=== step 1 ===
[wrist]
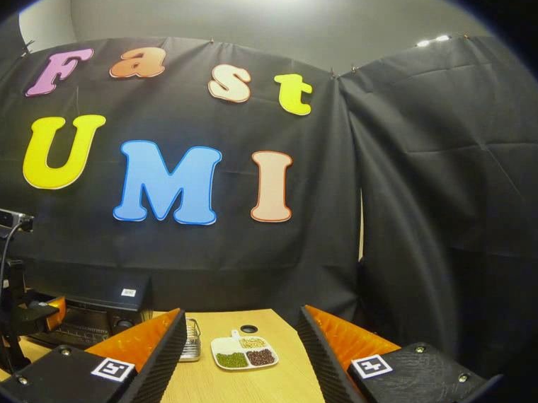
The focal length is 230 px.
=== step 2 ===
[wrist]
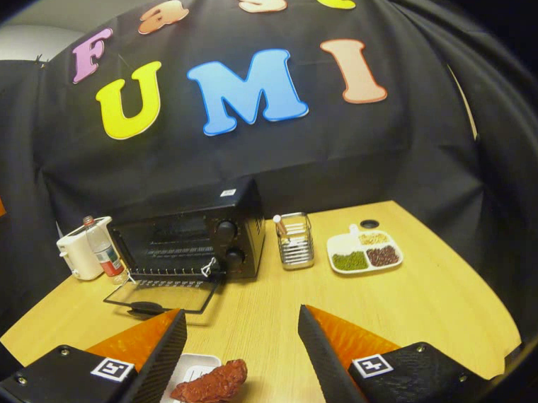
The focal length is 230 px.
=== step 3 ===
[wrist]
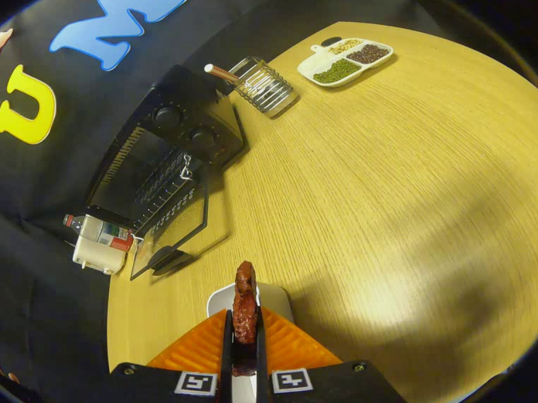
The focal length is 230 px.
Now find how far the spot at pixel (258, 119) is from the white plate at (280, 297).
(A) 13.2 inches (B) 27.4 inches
A
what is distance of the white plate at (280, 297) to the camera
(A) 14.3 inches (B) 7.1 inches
B
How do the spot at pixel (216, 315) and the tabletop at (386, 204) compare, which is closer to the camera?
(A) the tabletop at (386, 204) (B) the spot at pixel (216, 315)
B
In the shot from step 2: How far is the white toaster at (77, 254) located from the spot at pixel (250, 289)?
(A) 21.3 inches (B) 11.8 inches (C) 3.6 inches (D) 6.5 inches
A
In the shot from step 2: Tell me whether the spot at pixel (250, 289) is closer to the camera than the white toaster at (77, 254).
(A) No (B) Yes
B
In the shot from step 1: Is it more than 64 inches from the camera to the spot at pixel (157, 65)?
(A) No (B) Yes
A
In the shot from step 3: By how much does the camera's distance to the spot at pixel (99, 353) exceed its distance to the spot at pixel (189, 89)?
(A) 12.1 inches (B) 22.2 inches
A
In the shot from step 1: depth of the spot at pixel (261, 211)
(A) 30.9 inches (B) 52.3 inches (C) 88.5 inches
A
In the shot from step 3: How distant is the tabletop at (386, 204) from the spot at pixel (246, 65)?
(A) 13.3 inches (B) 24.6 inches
A
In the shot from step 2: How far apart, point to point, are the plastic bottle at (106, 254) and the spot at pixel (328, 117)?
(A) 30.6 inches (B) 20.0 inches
A
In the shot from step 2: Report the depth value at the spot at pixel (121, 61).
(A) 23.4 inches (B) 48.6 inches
A
